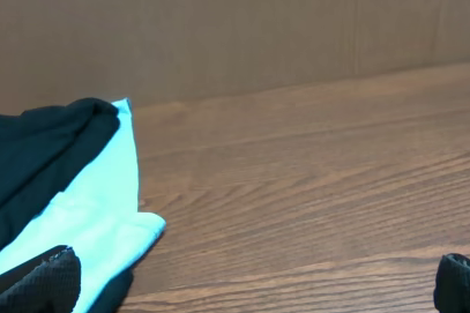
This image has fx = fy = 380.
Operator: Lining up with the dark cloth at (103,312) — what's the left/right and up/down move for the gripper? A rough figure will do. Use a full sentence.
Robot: The end effector points straight at the dark cloth at (103,312) after shifting 5 inches to the left and 7 inches down.
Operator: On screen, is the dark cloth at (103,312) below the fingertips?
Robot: Yes.
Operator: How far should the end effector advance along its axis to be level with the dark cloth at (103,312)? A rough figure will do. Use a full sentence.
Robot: Along the gripper's pointing direction, the dark cloth at (103,312) lies ahead of the fingertips by 5 inches.
